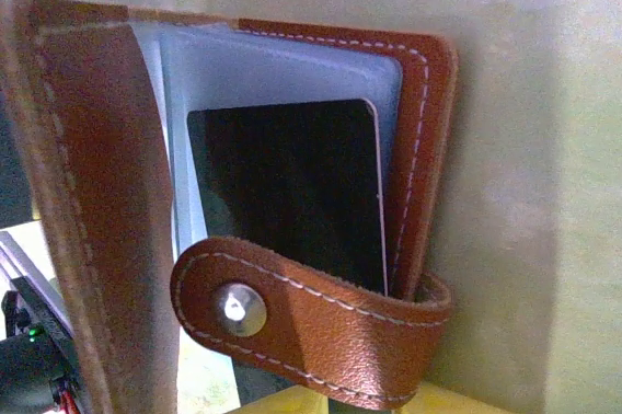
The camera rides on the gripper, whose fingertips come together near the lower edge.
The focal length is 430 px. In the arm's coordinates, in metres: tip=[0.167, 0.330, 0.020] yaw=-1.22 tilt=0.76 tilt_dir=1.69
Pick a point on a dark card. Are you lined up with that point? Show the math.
Dark card: at (286, 188)
Where the gripper would land, going straight down: (383, 384)
Offset right in the picture ~ -0.013 m
Offset up in the picture ~ 0.046 m
Picture right, in the arm's axes = (cos(yaw), sin(yaw)) = (cos(-1.22), sin(-1.22)) = (0.344, -0.939)
Picture up, in the arm's axes = (-sin(yaw), cos(yaw)) = (0.939, 0.344)
Move = offset right * picture right + offset up * picture up = -0.013 * (0.344, -0.939) + 0.046 * (0.939, 0.344) = (0.039, 0.028) m
New position = tip + move = (0.167, 0.330) + (0.039, 0.028) = (0.206, 0.358) m
Length of the move = sqrt(0.039**2 + 0.028**2) = 0.048 m
Lined up (within 0.02 m)? 0.048 >= 0.02, so no
